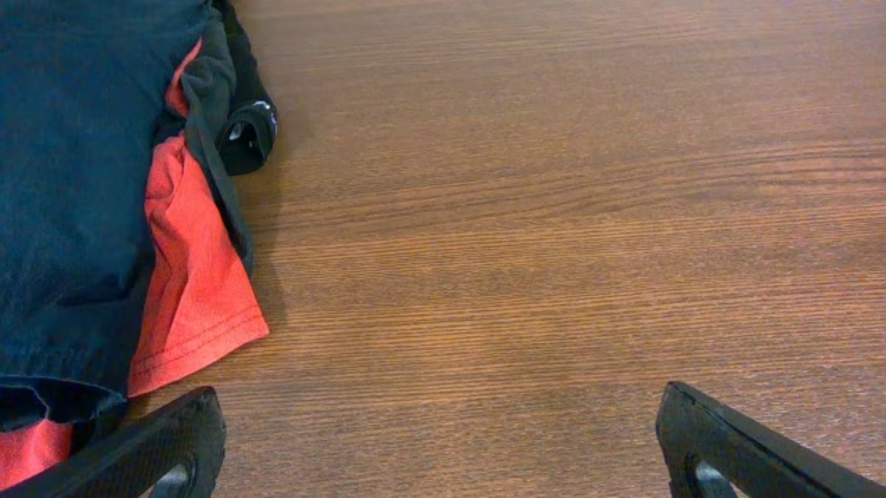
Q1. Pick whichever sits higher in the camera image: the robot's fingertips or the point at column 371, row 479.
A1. The robot's fingertips

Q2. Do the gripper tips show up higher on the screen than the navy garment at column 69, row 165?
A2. No

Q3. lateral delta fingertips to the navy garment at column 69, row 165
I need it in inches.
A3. Left: 7.9in

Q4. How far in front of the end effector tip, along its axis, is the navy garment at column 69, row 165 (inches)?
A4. 6.4in

